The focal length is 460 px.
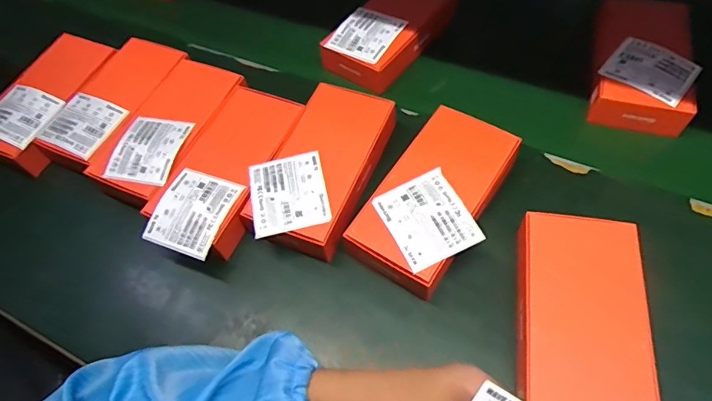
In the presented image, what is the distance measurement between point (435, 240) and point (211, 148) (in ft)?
0.908

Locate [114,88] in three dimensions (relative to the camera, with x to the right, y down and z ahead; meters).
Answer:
(-0.333, -0.155, 0.633)

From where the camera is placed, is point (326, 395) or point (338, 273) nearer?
point (326, 395)

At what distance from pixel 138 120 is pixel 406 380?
427 mm

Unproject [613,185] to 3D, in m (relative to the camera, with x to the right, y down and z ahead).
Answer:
(0.260, -0.015, 0.467)

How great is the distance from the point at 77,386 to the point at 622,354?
16.60 inches

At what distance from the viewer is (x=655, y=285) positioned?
426mm

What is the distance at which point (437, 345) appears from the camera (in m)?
0.393

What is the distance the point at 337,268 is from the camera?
44.1 centimetres

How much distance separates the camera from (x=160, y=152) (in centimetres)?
49.9

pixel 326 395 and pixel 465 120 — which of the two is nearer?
pixel 326 395

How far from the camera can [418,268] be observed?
391mm

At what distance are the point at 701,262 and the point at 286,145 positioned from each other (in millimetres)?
413

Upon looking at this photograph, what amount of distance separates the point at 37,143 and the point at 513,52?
2.173 feet

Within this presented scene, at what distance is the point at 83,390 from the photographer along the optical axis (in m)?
0.365

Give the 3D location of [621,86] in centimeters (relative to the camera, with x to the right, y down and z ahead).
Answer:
(28.1, -12.0, 49.0)

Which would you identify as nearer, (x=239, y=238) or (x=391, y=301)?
(x=391, y=301)

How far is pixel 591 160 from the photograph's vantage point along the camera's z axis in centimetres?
49.0

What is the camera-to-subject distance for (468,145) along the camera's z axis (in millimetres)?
451

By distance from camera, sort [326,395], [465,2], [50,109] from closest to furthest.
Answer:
[326,395]
[50,109]
[465,2]

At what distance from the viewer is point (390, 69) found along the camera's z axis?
562mm

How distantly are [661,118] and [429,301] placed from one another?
12.52 inches

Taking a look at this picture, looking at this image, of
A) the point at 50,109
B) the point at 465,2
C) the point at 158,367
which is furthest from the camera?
the point at 465,2
